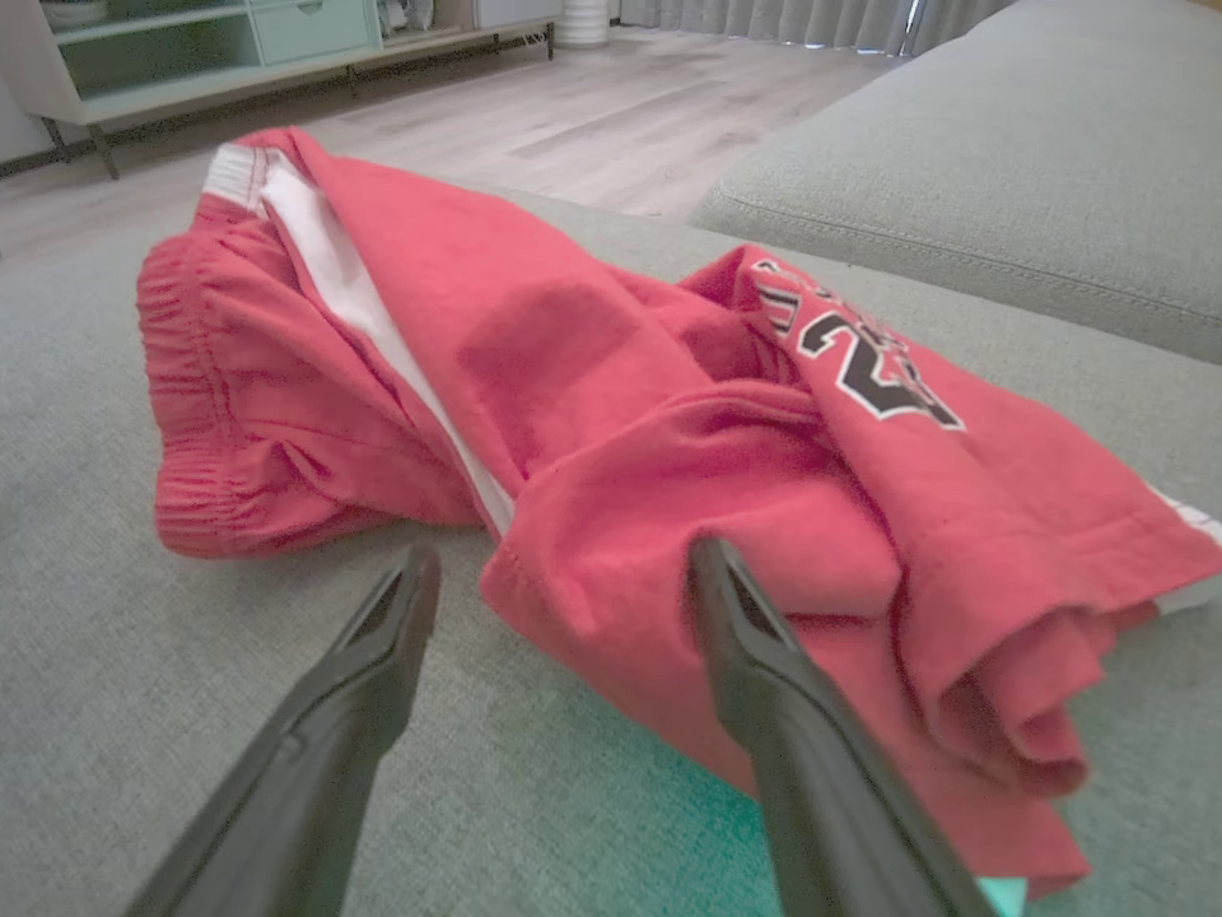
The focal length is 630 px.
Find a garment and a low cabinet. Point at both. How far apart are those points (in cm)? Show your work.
Garment: pixel (657, 420), depth ~ 11.9 cm
Low cabinet: pixel (159, 52), depth ~ 171.7 cm
Difference across the image ~ 171.4 cm
Depth difference = 171.7 - 11.9 = 159.8 cm
Total distance = sqrt(difference across the image**2 + depth difference**2) = sqrt(171.4**2 + 159.8**2) = 234.3 cm
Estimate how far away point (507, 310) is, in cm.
13.7
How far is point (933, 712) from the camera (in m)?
0.10
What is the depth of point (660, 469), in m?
0.12
